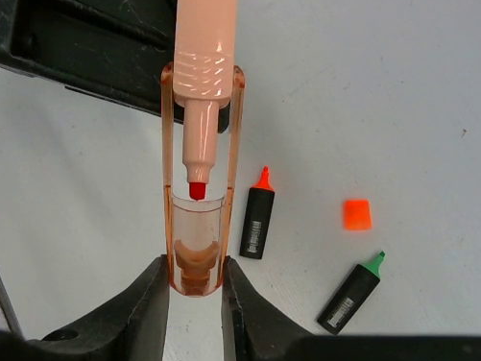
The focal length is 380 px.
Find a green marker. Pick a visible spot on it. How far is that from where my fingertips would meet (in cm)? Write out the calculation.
Where the fingertips would meet: at (196, 266), depth ≈ 14.9 cm
Green marker: at (362, 280), depth ≈ 37.6 cm
Ahead = object depth − fingertip depth = 37.6 − 14.9 = 22.7 cm
Right of the fingertips ≈ 15.7 cm
Down from the fingertips ≈ 4.0 cm
Straight-line distance = √(ahead² + right² + down²) = √(22.7² + 15.7² + 4.0²) = 27.9 cm
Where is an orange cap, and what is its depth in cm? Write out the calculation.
Location: (358, 219)
Edge pixels: (358, 199), (358, 229)
Span in pixels = 229 − 199 = 30 px
Actual span ≈ 3.2 cm
Depth = focal length × actual span ÷ span in pixels = 380 × 3.2 ÷ 30 = 40.5 cm
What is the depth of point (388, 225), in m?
0.401
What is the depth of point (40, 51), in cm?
12.2
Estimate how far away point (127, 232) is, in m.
0.407
